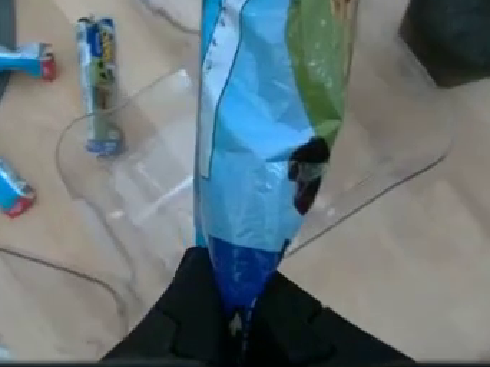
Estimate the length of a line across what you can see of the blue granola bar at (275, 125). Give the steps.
Physical span ≈ 2.2 cm
Endpoints: (197, 115), (337, 134)
Apparent span = √((337 - 197)² + (134 - 115)²) = 141 px
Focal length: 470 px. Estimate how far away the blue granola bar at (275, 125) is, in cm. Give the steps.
Depth = focal length · physical span / apparent span = 470 · 2.2 / 141 = 7.3 cm
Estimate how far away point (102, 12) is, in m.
0.46
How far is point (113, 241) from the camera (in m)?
0.43
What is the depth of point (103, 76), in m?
0.43
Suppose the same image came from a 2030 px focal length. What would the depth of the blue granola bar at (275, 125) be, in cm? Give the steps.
Depth = focal length · physical span / apparent span = 2030 · 2.2 / 141 = 31.7 cm
